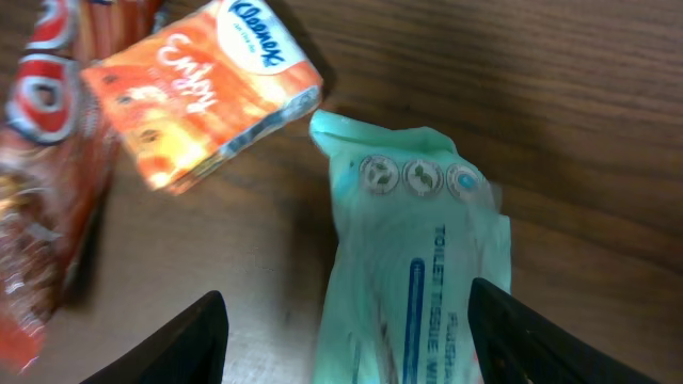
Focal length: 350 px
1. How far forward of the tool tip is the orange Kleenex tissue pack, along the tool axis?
0.059 metres.
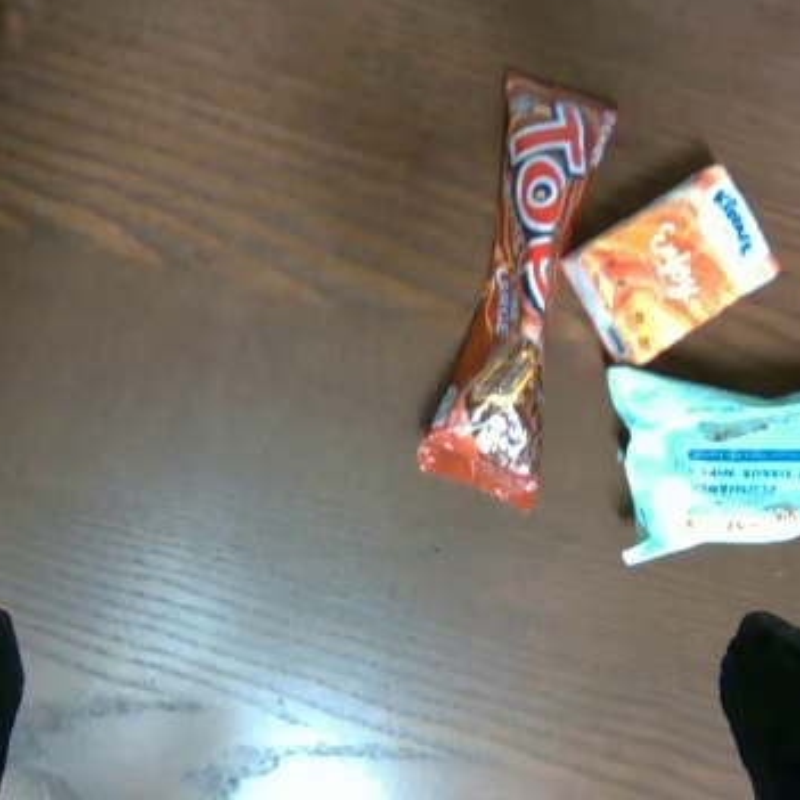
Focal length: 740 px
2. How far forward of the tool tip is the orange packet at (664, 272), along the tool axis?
0.218 metres.
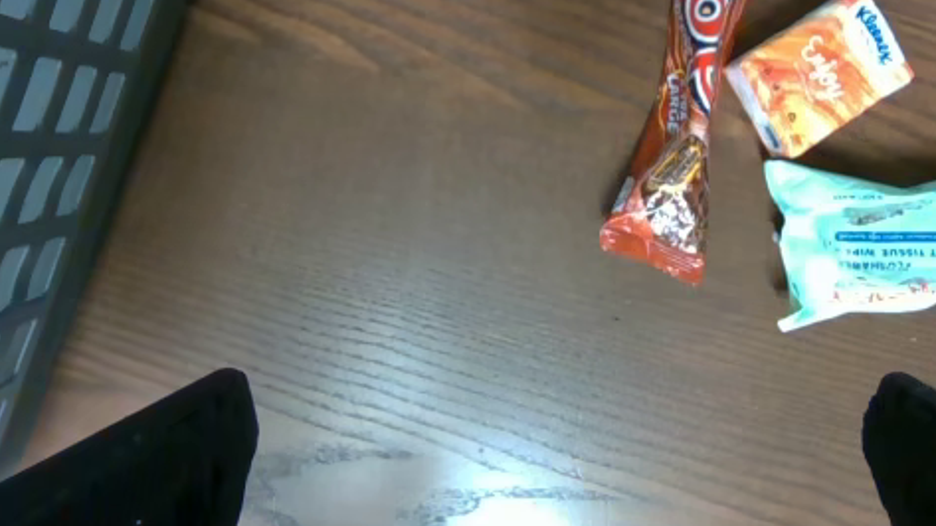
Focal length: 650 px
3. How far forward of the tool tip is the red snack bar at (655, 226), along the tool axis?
0.190 metres.
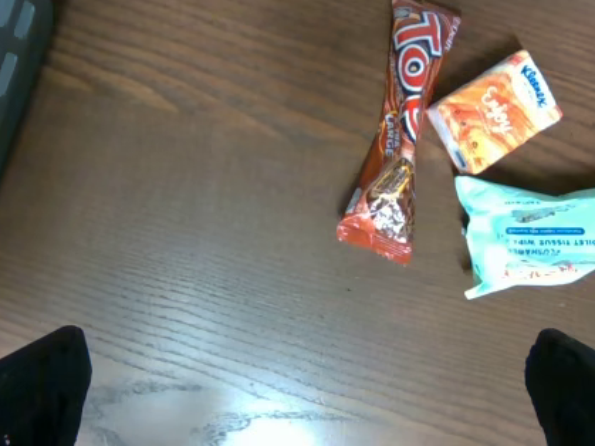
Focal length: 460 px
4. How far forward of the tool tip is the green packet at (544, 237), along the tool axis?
0.175 metres.
